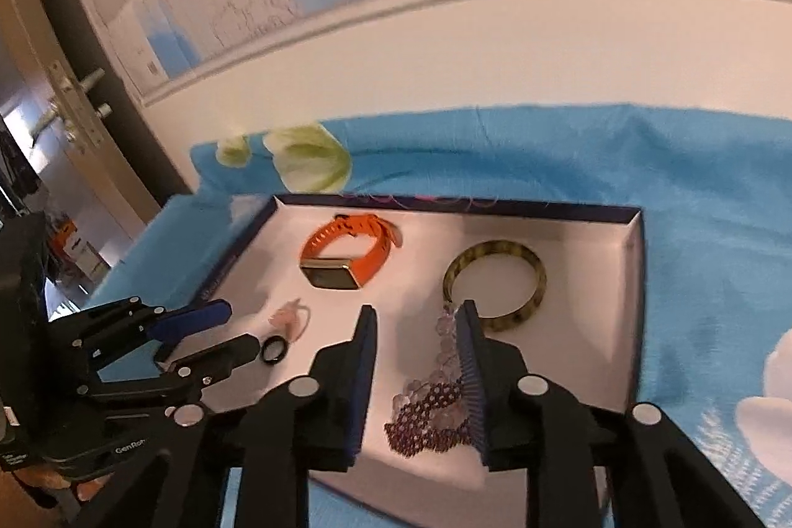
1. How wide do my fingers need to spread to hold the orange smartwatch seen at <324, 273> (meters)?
0.068 m.
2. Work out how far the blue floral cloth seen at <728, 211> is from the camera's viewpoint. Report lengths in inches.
8.1 in.
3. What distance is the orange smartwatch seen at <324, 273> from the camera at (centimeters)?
25.2 cm.
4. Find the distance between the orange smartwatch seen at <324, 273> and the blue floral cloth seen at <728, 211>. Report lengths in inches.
11.5 in.
